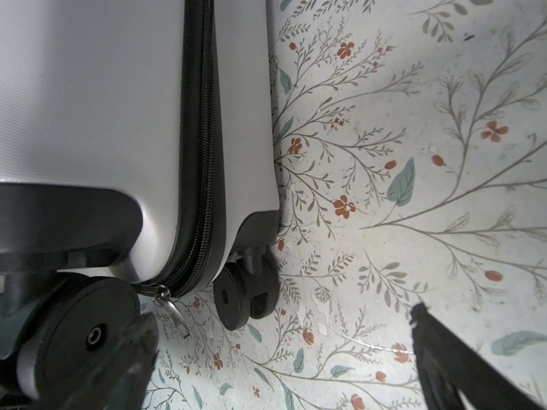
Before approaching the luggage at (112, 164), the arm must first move nine centimetres to the left and three centimetres up.
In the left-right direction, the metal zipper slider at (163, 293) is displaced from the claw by eight centimetres to the left.
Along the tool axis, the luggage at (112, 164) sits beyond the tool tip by seven centimetres.
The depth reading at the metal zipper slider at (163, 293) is eighteen centimetres.
